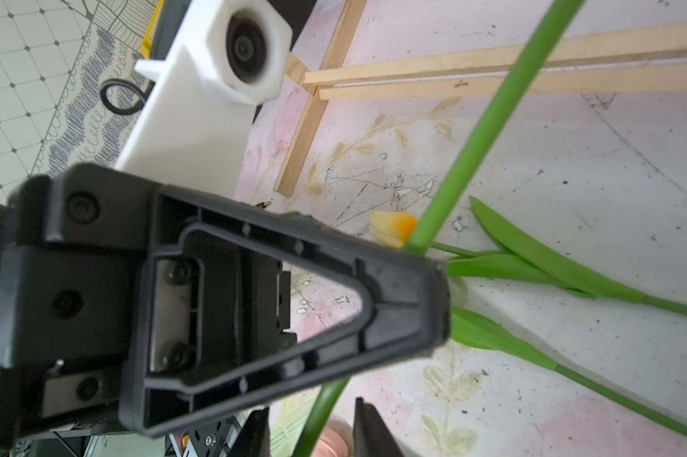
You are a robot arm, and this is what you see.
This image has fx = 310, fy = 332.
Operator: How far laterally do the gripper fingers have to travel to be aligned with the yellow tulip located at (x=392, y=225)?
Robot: Should be 6.7 centimeters to the right.
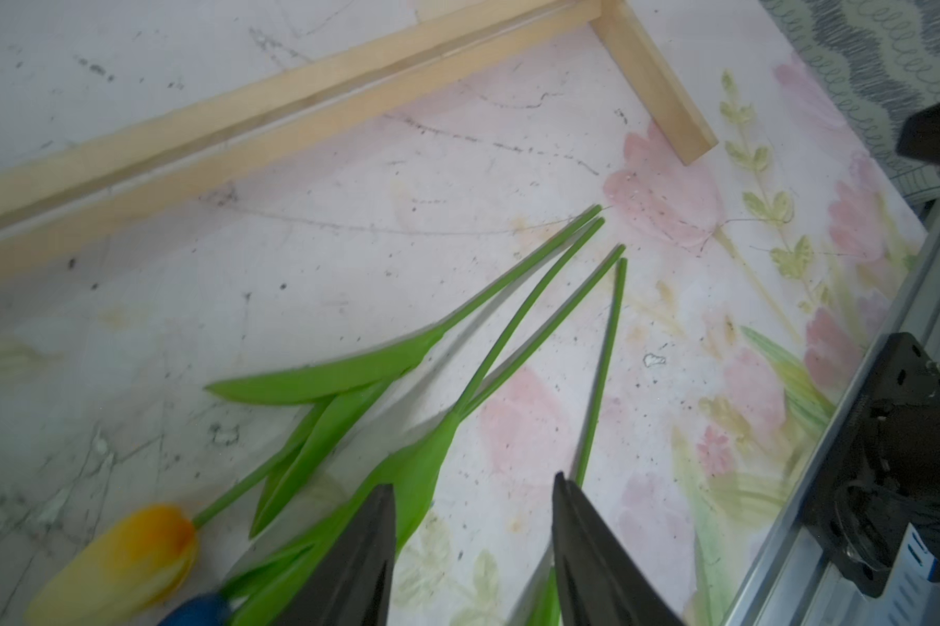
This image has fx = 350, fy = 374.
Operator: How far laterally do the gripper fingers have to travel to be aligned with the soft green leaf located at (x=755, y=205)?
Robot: Should be 23.8 centimeters to the right.
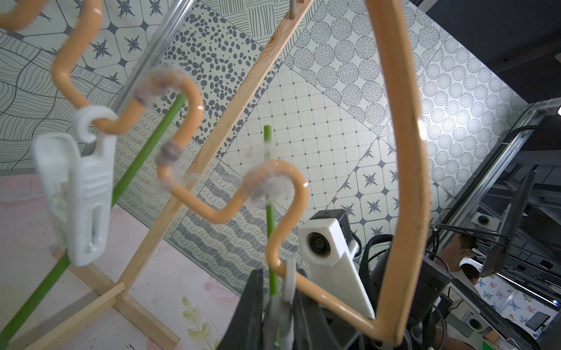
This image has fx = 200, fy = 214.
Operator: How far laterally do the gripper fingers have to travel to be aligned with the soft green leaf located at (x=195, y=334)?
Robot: Should be 16.3 centimeters to the left.
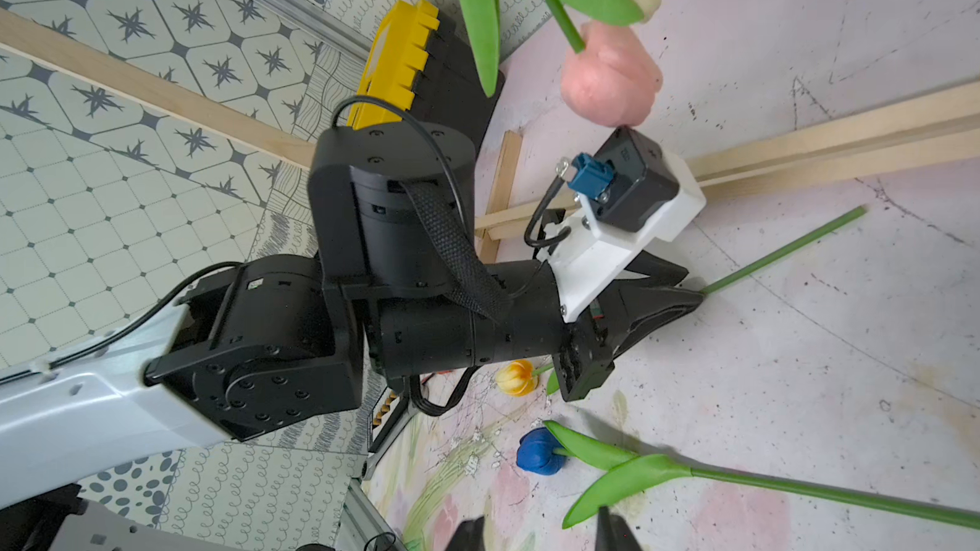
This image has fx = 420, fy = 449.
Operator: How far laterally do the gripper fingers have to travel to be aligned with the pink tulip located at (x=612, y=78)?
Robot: Should be 3.5 centimeters to the right.
